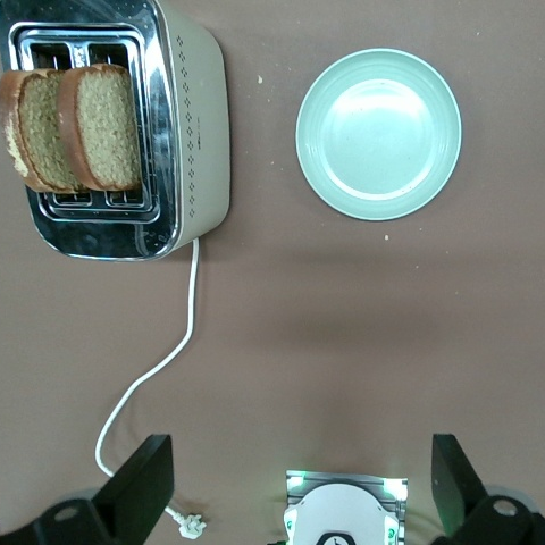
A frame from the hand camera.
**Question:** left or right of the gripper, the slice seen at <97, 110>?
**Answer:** left

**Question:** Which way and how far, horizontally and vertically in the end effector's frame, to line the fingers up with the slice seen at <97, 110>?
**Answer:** left: 18.8 cm and up: 18.4 cm

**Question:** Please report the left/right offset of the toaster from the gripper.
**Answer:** left: 13.1 cm

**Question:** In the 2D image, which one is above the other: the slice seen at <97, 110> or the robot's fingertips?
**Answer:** the slice seen at <97, 110>

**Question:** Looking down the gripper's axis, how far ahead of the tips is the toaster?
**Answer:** approx. 23.9 cm

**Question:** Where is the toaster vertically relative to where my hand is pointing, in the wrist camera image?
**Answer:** up: 23.6 cm

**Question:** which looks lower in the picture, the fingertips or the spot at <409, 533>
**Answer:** the spot at <409, 533>

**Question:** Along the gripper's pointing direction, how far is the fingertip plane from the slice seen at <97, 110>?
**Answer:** approx. 22.1 cm

